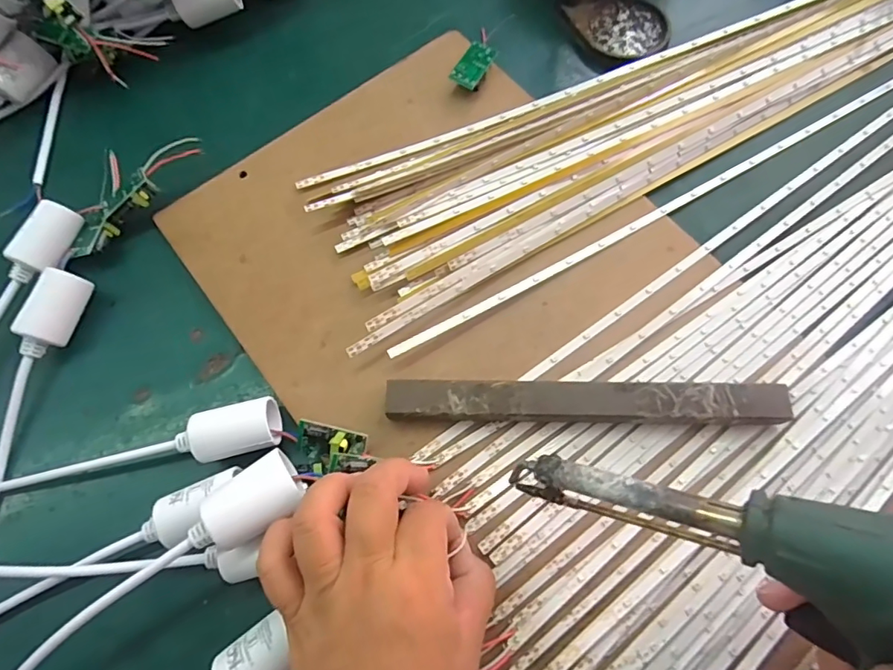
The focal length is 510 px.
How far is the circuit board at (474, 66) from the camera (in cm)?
36.6
